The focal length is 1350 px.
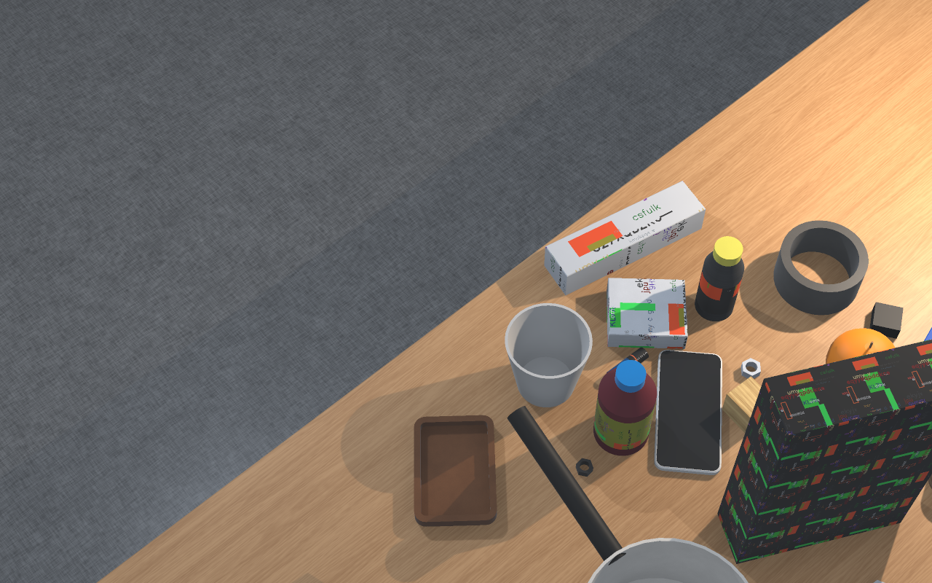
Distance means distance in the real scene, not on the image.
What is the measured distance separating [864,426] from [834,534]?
0.256m

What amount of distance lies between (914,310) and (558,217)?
4.110 ft

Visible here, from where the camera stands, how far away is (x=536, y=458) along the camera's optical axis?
1.314 m

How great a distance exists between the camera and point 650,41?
2972 millimetres

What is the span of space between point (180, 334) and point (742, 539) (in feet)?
4.972

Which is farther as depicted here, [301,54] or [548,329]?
[301,54]

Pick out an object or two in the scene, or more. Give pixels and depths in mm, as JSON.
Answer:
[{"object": "nut", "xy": [584, 462], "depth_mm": 1424}, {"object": "bottle", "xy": [625, 409], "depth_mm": 1356}]

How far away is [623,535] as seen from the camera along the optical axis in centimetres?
138.5

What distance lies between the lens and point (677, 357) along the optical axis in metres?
1.487

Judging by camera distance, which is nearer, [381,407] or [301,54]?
[381,407]

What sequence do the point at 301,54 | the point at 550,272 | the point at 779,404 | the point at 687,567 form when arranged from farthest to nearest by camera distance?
the point at 301,54 > the point at 550,272 > the point at 687,567 > the point at 779,404

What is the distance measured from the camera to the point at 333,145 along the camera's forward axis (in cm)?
283.3

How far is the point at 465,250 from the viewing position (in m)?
2.684

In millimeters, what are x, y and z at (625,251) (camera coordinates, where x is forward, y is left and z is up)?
(1534, -181, 45)

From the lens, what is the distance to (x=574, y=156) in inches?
110.47

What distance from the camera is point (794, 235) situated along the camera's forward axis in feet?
4.997

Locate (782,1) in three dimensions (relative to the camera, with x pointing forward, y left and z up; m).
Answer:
(3.031, -0.708, 0.649)

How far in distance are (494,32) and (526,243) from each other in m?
0.570
